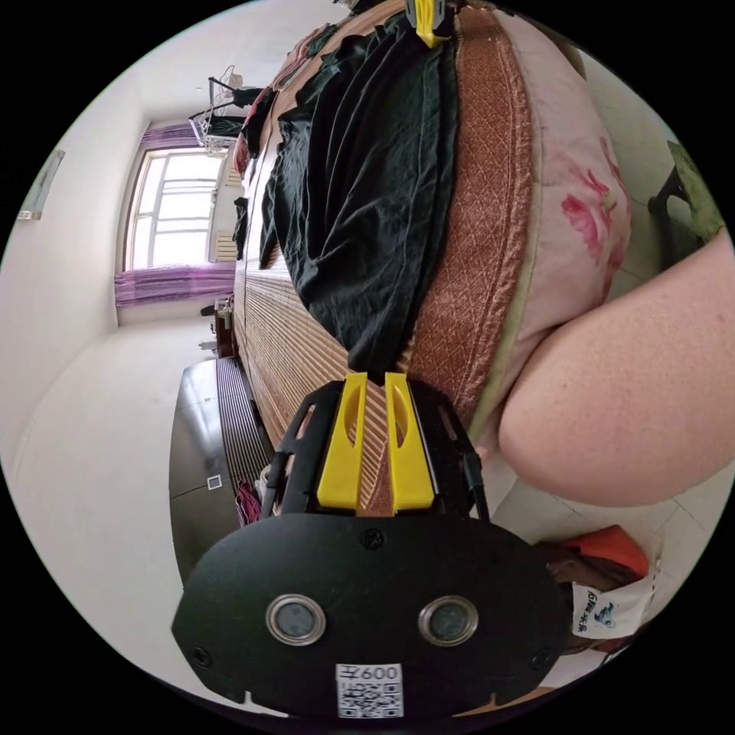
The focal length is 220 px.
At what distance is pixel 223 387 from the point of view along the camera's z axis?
1.883 meters

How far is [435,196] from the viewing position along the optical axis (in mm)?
148

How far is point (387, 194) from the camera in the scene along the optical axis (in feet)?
0.600

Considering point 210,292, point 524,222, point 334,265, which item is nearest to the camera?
point 524,222

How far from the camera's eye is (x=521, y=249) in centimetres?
11.7

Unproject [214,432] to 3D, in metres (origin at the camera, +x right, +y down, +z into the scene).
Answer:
(-1.192, 0.447, 1.364)

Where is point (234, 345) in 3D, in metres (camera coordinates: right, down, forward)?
(-1.757, -0.367, 2.456)

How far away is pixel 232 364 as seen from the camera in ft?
7.494

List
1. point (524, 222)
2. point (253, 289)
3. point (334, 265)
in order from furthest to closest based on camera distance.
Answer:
point (253, 289) → point (334, 265) → point (524, 222)

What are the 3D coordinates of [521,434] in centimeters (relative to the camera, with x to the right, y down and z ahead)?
(10.7, 4.3, 12.9)

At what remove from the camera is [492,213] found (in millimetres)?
123

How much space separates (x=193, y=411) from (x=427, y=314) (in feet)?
6.963

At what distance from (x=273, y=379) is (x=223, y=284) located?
4788mm

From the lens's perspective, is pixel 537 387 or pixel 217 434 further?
pixel 217 434

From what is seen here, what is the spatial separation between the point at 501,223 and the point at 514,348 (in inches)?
3.72

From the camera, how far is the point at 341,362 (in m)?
0.337

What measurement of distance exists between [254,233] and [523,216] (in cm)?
115.1

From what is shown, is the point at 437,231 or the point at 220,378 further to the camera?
the point at 220,378

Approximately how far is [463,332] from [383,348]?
85 millimetres

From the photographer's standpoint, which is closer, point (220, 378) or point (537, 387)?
point (537, 387)

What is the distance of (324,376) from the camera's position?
39.1cm

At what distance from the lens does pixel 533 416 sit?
4.71 inches

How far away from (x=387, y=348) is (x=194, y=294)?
214.49 inches
